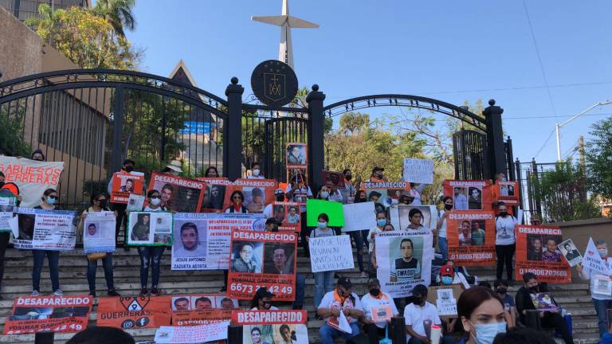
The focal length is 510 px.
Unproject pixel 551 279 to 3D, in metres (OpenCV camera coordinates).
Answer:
(4.85, 2.14, 10.10)

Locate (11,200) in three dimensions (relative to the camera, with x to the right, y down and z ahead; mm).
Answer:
(-4928, 473, 8539)

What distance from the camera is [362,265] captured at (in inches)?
404

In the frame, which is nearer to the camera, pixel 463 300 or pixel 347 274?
pixel 463 300

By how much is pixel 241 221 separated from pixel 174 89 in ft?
13.1

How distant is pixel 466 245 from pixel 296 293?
13.5 ft

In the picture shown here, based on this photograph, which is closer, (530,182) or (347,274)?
(347,274)

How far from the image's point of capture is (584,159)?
15594mm

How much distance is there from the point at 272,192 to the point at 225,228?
2.19 metres

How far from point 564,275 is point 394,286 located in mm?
3832

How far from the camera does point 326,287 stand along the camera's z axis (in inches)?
346

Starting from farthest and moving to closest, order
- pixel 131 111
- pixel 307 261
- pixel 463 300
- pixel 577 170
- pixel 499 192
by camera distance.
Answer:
pixel 131 111, pixel 577 170, pixel 499 192, pixel 307 261, pixel 463 300

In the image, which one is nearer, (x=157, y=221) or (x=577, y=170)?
(x=157, y=221)

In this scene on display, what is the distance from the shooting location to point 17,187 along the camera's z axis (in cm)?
960

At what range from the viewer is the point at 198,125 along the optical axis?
43.0 feet

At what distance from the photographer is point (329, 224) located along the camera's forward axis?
10148 millimetres

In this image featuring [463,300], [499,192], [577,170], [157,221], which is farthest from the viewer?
[577,170]

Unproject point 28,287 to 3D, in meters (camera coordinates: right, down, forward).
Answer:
(-4.61, 1.93, 8.48)

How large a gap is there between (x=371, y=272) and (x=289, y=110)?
191 inches

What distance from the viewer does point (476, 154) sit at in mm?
14273

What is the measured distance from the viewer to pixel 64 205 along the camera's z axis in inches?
417

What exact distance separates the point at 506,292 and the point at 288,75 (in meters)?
7.02

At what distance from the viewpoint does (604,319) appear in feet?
28.4
